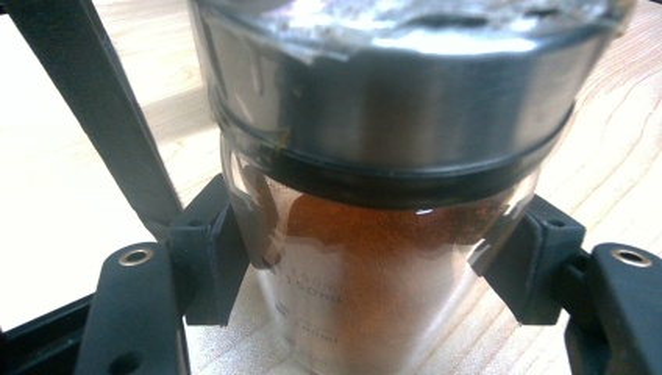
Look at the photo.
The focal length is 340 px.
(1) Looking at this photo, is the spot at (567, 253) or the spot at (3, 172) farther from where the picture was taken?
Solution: the spot at (3, 172)
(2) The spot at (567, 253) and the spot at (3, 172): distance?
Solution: 10.6 inches
